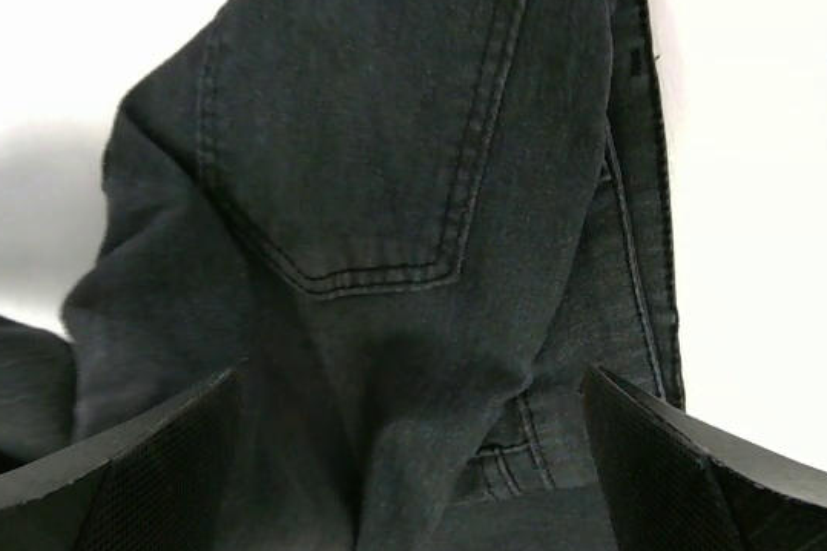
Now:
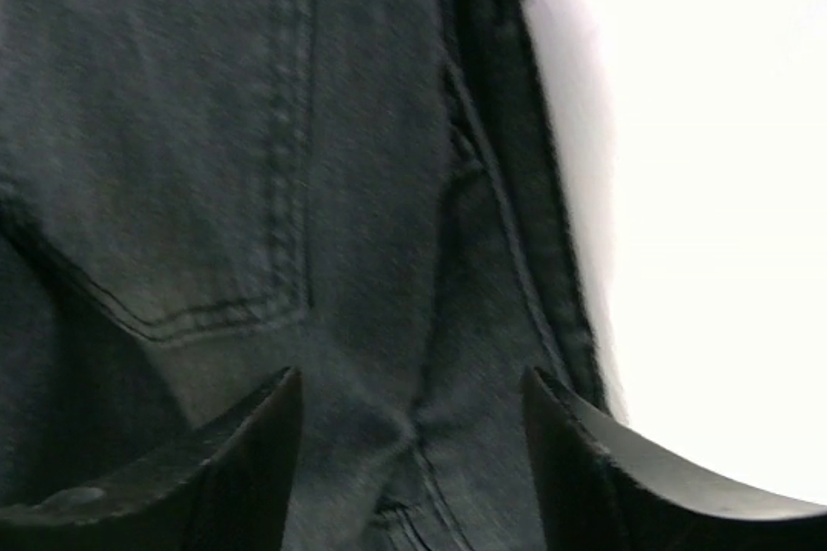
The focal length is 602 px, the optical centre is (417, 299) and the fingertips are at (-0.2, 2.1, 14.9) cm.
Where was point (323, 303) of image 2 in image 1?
[474, 272]
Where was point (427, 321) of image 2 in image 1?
[561, 292]
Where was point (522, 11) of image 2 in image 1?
[655, 67]
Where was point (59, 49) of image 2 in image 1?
[281, 52]
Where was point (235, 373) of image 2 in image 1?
[374, 326]
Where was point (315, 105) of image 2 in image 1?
[502, 120]
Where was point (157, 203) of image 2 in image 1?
[339, 181]
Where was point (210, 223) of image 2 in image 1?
[390, 201]
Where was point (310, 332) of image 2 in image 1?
[453, 295]
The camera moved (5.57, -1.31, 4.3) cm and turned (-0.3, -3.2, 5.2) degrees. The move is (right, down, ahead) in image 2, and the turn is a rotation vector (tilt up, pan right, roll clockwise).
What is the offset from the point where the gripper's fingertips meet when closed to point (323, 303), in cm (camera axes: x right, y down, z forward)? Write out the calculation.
Match in image 1: (474, 272)
Lens distortion: small
With the camera's turn undone = (474, 272) rotated by (0.3, 3.2, -5.2) degrees = (505, 262)
Parallax in x = 505 - 323 = 182 px
Pixels from centre = 505 - 417 = 88 px
Depth = (focal length * move right - pixels from centre * move ahead) / parallax = (602 * 5.57 - 88 * 4.3) / 182 = (3353.14 - 378.4) / 182 = 2974.74 / 182 = 16.3 cm
Right of the camera = (x - centre x) * depth / focal length = (323 - 417) * 16.3 / 602 = -2.5 cm
Down from the camera = (y - centre y) * depth / focal length = (303 - 299) * 16.3 / 602 = 0.1 cm
Offset = (right, down, depth) - fingertips = (-2.5, 0.1, 16.3) - (-0.2, 2.1, 14.9) = (-2.3, -2.0, 1.4) cm
Would closing now pinch that exact spot? no
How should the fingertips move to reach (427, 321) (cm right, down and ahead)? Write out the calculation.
Match in image 1: (561, 292)
Lens distortion: small
With the camera's turn undone = (561, 292) rotated by (0.3, 3.2, -5.2) degrees = (596, 274)
Parallax in x = 596 - 427 = 169 px
Pixels from centre = 596 - 417 = 179 px
Depth = (focal length * move right - pixels from centre * move ahead) / parallax = (602 * 5.57 - 179 * 4.3) / 169 = (3353.14 - 769.7) / 169 = 2583.44 / 169 = 15.3 cm
Right of the camera = (x - centre x) * depth / focal length = (427 - 417) * 15.3 / 602 = 0.3 cm
Down from the camera = (y - centre y) * depth / focal length = (321 - 299) * 15.3 / 602 = 0.6 cm
Offset = (right, down, depth) - fingertips = (0.3, 0.6, 15.3) - (-0.2, 2.1, 14.9) = (0.5, -1.5, 0.4) cm
Would closing now pinch that exact spot? maybe
